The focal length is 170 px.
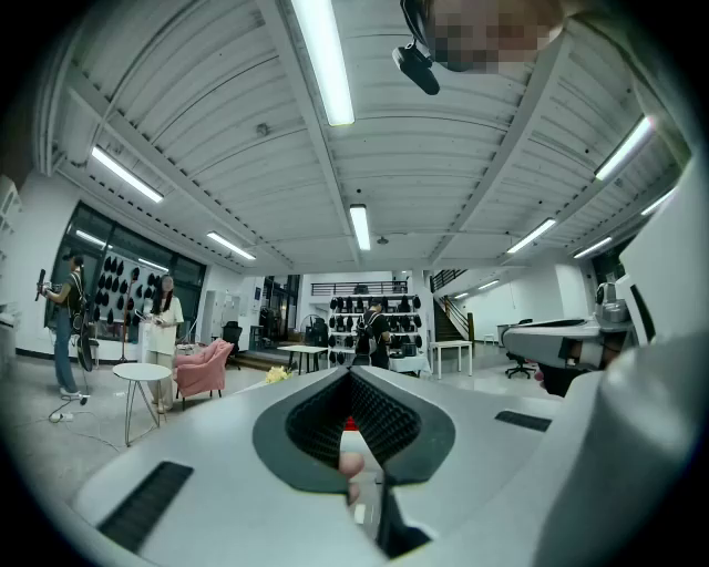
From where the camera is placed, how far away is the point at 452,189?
1.908 meters

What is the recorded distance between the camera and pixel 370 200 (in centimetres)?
226.7

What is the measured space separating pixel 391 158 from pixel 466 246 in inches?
115.67

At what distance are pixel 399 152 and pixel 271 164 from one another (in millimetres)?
1430

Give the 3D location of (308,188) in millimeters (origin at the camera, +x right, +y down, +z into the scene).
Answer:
(-562, -1266, 2014)

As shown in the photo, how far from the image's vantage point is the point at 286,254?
4023mm

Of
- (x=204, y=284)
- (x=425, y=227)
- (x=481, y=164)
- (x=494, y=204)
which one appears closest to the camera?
(x=481, y=164)

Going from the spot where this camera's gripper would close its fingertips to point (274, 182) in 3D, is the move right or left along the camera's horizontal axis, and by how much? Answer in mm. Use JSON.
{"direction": "left", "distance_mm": 995}

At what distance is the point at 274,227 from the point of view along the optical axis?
287.8 centimetres

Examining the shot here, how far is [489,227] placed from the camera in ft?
8.559

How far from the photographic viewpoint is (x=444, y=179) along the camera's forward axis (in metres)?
1.764

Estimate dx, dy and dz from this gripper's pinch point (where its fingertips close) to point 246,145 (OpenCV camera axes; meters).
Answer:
(-1.105, -1.510, 1.171)

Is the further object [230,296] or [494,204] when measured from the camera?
[230,296]

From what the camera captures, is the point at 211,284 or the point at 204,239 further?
the point at 211,284

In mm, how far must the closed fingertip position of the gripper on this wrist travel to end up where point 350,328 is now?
3613

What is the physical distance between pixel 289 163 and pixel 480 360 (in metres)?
5.919

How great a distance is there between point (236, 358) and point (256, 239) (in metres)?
3.204

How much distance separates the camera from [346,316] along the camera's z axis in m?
3.636

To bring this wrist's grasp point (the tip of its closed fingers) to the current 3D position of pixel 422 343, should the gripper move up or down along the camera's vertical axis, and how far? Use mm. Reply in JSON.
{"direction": "down", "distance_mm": 1240}

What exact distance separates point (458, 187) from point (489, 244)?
7.448 feet

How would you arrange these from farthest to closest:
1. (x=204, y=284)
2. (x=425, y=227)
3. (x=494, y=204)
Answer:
(x=204, y=284) → (x=425, y=227) → (x=494, y=204)

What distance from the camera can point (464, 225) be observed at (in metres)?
2.374

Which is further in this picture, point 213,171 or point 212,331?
point 212,331

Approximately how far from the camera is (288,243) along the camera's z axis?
3.453 m

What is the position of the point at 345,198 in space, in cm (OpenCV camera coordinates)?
(-8.1, -121.2, 222.7)

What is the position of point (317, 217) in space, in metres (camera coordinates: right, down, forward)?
(-0.557, -1.105, 2.651)

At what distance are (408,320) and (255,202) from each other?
11.686ft
